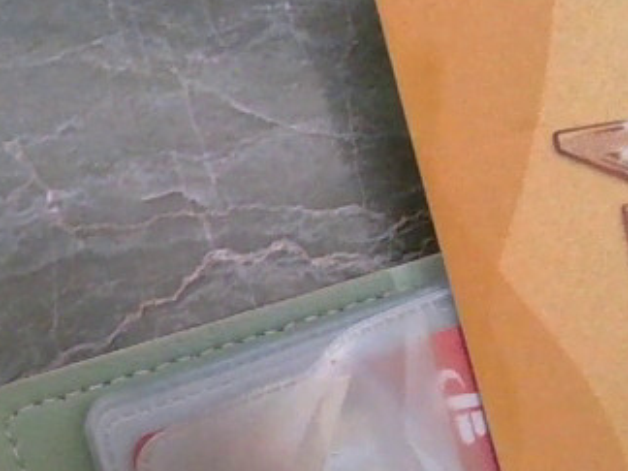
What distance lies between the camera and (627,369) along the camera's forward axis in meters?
0.10

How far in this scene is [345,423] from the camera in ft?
0.33

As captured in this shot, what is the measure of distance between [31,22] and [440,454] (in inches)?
3.12

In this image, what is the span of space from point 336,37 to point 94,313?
0.05 meters

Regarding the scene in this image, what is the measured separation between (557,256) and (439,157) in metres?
0.02

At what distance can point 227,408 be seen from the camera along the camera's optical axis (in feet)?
0.32

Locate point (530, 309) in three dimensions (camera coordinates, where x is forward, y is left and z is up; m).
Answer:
(0.105, -0.028, -0.010)

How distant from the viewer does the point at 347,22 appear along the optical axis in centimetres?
11.3

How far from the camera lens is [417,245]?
11.4 cm

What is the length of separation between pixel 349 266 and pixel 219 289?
0.02 m

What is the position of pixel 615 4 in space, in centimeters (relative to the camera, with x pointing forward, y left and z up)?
(10.0, -3.6, 2.7)

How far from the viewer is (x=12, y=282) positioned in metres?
0.09

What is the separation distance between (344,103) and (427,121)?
0.044ft

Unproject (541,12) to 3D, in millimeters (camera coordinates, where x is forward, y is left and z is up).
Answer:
(101, -27, 27)

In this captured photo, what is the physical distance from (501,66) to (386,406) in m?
0.05

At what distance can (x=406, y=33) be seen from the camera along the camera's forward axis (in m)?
0.10

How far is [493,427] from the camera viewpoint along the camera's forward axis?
0.11m

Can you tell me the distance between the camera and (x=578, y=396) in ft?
0.34
